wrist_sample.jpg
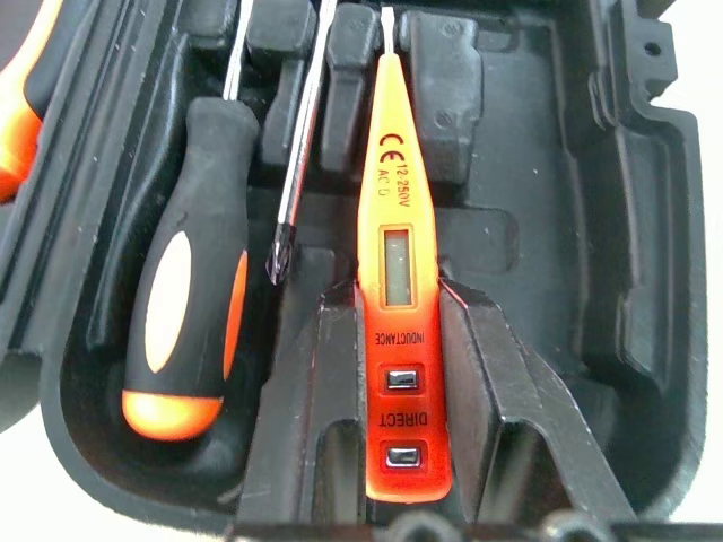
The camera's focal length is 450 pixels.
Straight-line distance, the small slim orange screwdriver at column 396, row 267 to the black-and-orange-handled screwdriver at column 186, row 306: 45 mm.
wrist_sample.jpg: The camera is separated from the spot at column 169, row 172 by 109 mm.
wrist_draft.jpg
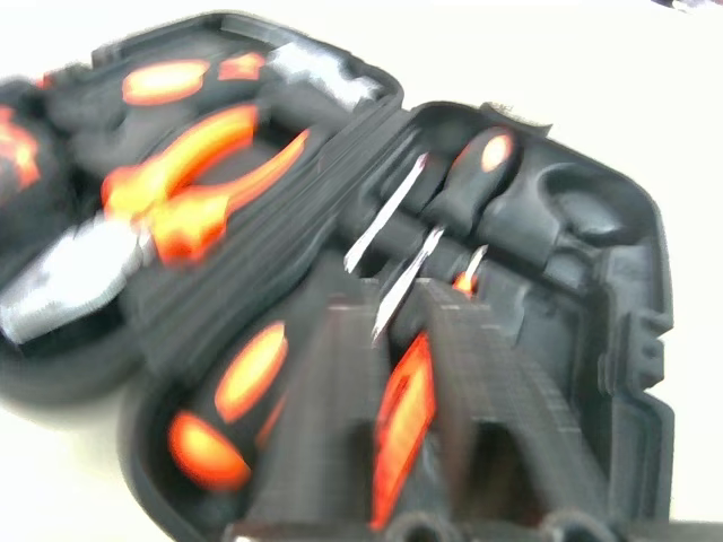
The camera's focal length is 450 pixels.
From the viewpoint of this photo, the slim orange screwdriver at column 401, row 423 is 116 mm away.
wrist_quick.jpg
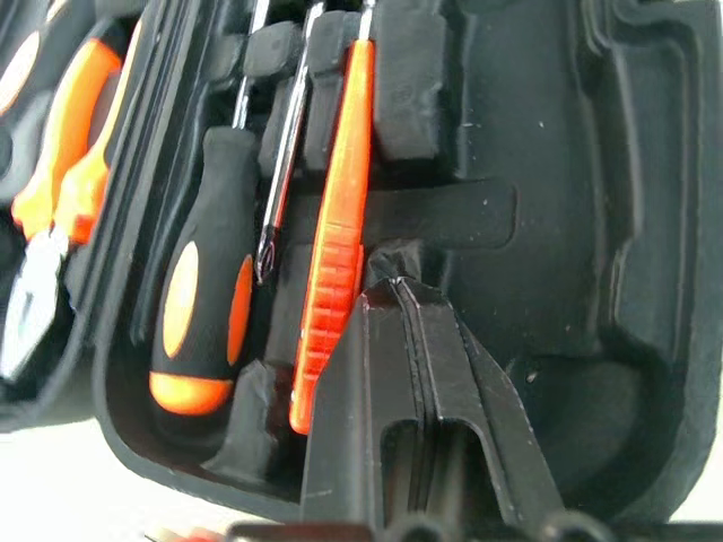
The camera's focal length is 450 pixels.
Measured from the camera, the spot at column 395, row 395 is 60 mm away.
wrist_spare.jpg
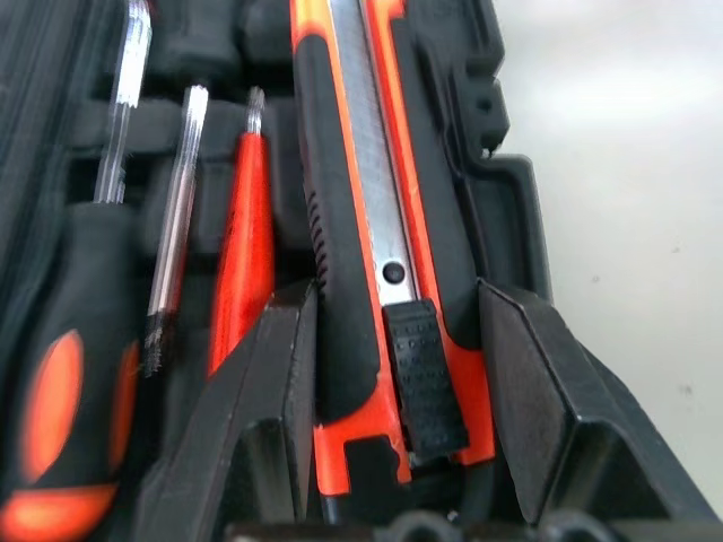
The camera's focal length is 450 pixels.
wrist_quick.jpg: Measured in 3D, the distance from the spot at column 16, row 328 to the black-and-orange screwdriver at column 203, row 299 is 80 mm.
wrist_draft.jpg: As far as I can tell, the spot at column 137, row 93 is 186 mm from the camera.
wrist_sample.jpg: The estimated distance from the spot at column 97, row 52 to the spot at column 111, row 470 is 95 mm.
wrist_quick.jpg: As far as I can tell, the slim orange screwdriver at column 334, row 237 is 104 mm from the camera.
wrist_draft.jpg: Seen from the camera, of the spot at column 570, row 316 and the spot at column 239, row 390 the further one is the spot at column 570, row 316.
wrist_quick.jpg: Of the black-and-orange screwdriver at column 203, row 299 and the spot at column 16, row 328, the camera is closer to the black-and-orange screwdriver at column 203, row 299.
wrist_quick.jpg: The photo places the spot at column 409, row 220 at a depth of 120 mm.
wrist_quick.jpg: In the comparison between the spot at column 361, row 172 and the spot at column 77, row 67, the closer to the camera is the spot at column 361, row 172.
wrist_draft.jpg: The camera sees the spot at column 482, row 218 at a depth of 193 mm.
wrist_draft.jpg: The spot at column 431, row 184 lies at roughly 203 mm from the camera.
